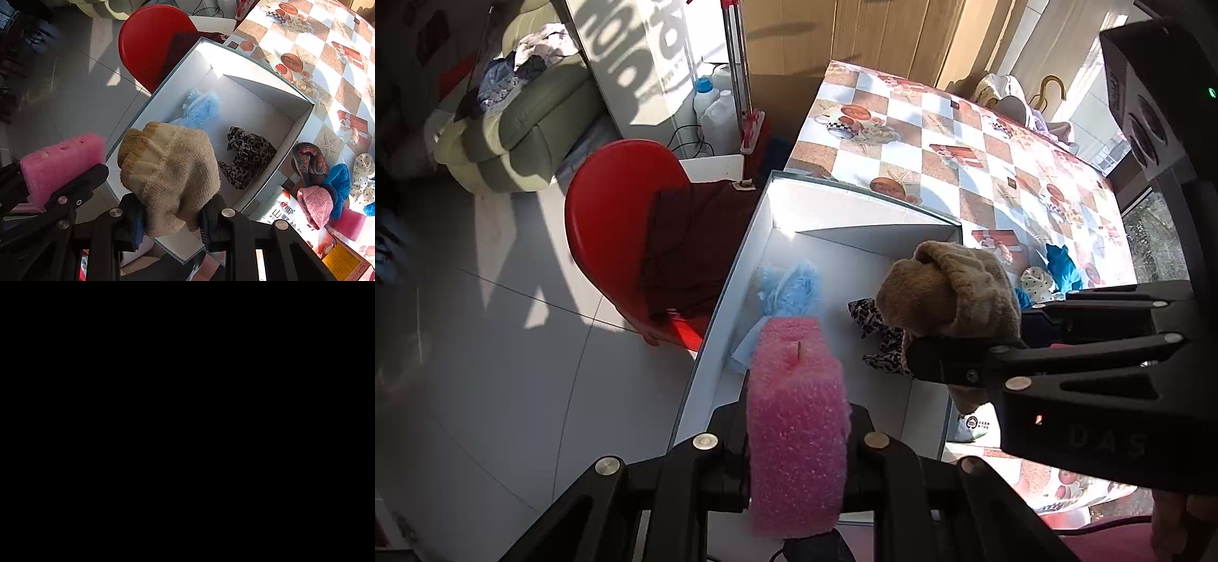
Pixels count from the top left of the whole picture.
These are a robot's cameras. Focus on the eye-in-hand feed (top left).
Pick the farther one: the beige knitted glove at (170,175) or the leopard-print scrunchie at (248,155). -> the leopard-print scrunchie
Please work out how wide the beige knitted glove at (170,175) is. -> 0.050 m
